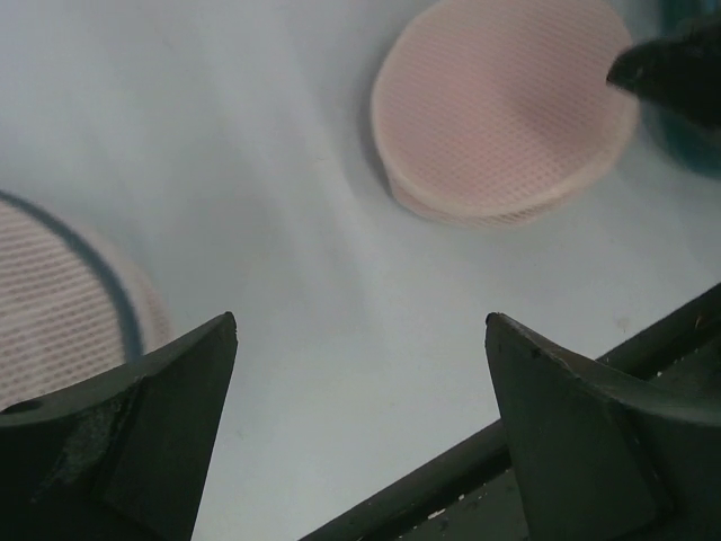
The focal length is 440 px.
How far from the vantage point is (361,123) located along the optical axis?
34.7 centimetres

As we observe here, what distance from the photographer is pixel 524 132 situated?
26.8 centimetres

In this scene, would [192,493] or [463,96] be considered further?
[463,96]

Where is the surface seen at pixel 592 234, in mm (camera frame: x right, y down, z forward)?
(201, -34, 386)

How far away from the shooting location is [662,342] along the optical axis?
0.40 metres

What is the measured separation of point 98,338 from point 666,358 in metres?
0.45

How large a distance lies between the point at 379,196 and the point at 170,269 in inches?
6.55

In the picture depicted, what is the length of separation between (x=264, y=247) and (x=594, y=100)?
23.9 cm

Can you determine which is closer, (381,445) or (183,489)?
(183,489)

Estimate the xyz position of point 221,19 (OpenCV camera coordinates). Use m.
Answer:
(-0.107, -0.191, 0.327)

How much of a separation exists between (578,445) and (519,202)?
0.669ft

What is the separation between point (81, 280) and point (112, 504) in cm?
15.3

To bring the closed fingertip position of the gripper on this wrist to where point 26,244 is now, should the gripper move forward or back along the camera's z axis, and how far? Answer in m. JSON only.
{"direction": "forward", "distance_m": 0.044}

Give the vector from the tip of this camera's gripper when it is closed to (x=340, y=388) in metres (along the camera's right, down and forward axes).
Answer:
(-0.017, 0.072, 0.195)

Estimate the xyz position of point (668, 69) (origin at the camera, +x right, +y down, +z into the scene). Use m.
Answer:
(0.120, -0.081, 0.173)

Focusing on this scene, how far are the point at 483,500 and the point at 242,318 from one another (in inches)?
9.79

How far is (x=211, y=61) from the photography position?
326 millimetres

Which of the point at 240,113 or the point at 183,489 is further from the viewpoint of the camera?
the point at 240,113

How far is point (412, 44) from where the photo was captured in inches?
12.04

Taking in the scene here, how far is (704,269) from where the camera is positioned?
40.9 cm

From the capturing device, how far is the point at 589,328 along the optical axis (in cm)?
38.7

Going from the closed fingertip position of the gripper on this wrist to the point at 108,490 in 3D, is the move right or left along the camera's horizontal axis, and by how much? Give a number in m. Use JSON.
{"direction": "left", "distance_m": 0.043}

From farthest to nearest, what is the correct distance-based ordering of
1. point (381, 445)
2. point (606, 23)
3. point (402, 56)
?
point (381, 445) → point (402, 56) → point (606, 23)

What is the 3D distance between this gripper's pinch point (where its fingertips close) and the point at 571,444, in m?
0.08

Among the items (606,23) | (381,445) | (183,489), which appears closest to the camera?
(183,489)

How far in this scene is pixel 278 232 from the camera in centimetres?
33.5

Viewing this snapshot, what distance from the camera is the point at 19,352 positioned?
0.609 ft
